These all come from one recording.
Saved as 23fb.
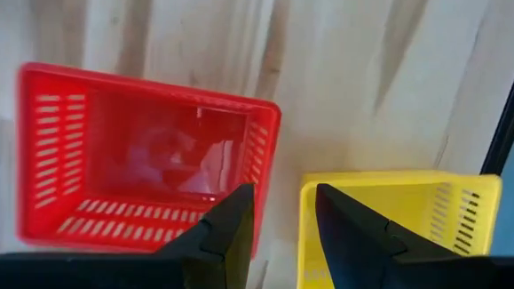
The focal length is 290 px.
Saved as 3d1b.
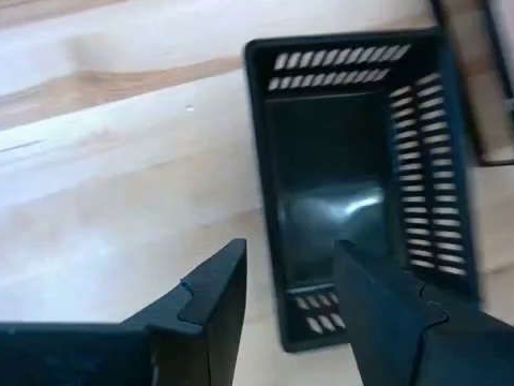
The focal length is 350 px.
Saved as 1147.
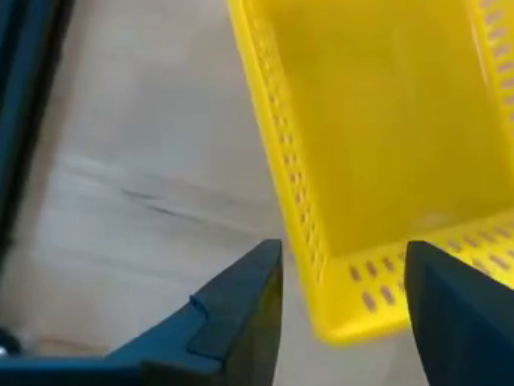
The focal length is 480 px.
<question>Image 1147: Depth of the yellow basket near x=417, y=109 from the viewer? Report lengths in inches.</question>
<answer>about 8.0 inches</answer>
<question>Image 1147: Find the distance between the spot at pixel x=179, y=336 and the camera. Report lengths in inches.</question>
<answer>about 2.6 inches</answer>
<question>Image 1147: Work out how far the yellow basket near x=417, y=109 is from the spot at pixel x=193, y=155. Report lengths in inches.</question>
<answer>about 4.0 inches</answer>
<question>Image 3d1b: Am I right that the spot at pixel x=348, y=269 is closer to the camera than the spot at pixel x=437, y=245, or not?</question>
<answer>yes</answer>
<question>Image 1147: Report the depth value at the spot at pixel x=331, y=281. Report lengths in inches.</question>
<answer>about 7.4 inches</answer>
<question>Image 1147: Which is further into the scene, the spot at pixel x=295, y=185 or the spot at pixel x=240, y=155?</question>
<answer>the spot at pixel x=240, y=155</answer>
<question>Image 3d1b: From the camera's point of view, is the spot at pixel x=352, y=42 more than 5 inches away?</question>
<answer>yes</answer>
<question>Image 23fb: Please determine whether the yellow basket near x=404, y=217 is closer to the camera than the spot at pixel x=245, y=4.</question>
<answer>no</answer>
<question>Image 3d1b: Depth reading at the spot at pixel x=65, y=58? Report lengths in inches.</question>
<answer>about 8.3 inches</answer>
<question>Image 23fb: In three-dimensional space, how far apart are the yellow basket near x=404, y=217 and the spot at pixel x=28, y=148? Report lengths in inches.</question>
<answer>about 11.7 inches</answer>
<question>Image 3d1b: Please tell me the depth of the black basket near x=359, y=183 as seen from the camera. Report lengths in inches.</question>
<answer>about 9.0 inches</answer>
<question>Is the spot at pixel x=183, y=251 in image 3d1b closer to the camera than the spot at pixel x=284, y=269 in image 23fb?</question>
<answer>yes</answer>
